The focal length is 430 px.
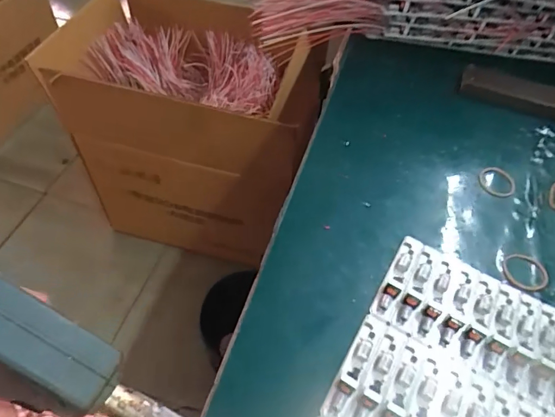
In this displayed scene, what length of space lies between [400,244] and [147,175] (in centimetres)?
72.8

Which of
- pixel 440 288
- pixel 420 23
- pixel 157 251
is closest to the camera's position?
pixel 440 288

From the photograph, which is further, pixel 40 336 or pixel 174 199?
pixel 174 199

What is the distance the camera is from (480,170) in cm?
38.4

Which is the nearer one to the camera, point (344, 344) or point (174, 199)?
point (344, 344)

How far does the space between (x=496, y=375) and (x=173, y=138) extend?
66.3 centimetres

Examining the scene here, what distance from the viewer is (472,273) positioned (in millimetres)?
314

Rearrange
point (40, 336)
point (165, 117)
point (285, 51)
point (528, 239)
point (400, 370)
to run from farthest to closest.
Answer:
point (285, 51)
point (165, 117)
point (528, 239)
point (400, 370)
point (40, 336)

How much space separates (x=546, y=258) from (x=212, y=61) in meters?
0.812

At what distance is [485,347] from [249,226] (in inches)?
27.64

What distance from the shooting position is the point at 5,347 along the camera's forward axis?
0.157 meters

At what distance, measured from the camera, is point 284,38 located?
33.84 inches

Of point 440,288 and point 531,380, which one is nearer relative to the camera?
point 531,380

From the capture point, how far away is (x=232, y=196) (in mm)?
888

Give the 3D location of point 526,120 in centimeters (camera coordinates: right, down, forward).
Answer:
(24.1, -8.6, 41.5)

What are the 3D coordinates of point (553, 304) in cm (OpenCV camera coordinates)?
(19.6, 6.8, 30.5)

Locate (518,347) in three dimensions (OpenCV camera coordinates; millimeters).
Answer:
(157, 91, 279)

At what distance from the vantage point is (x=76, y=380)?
162 mm

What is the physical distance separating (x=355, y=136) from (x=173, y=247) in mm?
835

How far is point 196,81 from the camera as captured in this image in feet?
3.426

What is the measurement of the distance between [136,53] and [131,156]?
256 millimetres

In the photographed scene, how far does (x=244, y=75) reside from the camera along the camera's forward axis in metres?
0.925

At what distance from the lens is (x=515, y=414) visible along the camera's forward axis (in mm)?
261
